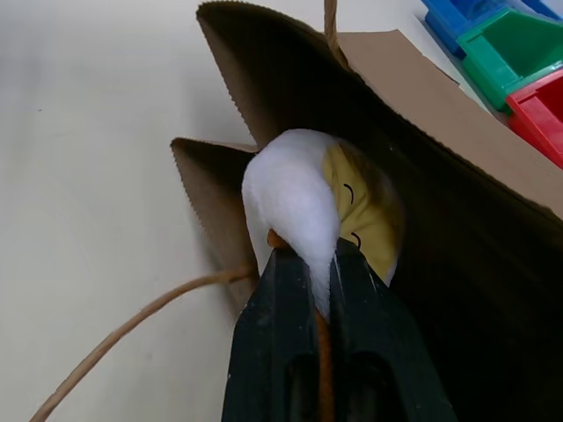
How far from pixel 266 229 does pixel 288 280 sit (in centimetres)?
1.8

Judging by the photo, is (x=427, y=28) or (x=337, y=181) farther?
(x=427, y=28)

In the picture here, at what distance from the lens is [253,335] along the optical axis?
6.0cm

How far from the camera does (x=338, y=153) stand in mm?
119

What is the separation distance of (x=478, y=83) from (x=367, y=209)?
374 millimetres

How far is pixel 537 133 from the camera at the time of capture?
33.6 centimetres

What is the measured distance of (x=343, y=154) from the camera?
12.0cm

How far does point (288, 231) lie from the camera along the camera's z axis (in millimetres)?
76

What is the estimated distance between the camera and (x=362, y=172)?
126mm

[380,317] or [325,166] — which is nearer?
[380,317]

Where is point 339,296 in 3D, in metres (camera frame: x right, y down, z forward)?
(0.012, 0.016, 0.065)

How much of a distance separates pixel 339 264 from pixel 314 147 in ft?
0.149

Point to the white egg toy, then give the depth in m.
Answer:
(303, 199), 0.079 m

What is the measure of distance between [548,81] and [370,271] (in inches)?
15.59

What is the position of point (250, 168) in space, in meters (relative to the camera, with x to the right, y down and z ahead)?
(-0.007, -0.012, 0.095)

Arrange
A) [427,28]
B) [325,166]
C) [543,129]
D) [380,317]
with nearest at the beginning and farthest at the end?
[380,317]
[325,166]
[543,129]
[427,28]

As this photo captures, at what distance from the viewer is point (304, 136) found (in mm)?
111

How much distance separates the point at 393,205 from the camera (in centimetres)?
13.2
